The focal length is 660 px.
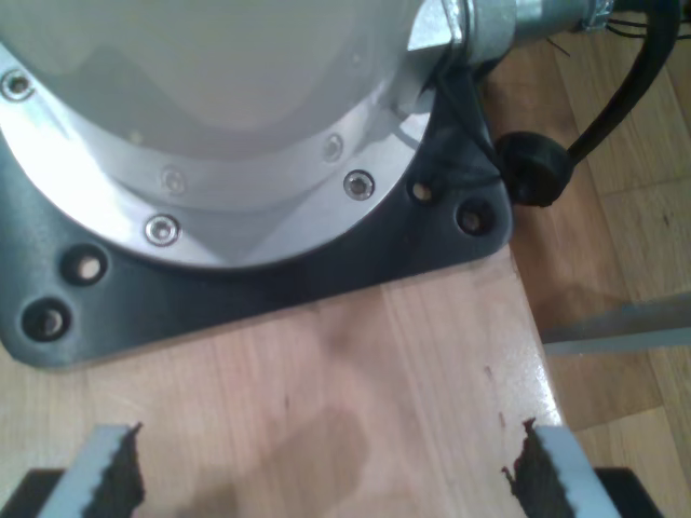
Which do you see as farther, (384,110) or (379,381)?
(379,381)

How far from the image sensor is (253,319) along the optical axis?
18.9cm

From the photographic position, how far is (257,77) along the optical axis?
0.081 meters

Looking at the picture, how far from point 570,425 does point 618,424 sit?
0.238 feet

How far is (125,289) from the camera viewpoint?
0.589 feet

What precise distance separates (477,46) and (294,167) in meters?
0.067

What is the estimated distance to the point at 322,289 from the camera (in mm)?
176

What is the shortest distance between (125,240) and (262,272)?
35 mm

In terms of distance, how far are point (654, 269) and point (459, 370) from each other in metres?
0.921

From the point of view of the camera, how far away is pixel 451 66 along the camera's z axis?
0.491 feet

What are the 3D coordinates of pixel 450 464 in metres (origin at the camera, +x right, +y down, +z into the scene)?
(0.030, 0.058, 0.190)

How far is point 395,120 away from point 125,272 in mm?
82

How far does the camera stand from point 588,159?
102.1 centimetres

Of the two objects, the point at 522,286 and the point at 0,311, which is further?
the point at 522,286

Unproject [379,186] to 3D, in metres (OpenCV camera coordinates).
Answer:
(0.009, -0.021, 0.176)

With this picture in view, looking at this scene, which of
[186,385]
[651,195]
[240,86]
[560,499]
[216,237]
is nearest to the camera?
[240,86]

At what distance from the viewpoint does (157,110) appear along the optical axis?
0.289 feet

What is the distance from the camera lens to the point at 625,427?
0.953m

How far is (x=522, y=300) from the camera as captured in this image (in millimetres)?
203

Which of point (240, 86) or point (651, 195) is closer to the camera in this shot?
point (240, 86)

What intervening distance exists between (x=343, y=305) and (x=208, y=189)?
0.265 ft

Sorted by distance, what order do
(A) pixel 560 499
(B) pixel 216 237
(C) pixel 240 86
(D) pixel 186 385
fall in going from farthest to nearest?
(D) pixel 186 385 > (B) pixel 216 237 > (A) pixel 560 499 > (C) pixel 240 86

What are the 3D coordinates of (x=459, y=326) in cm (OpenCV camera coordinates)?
(3.4, 1.9, 19.7)
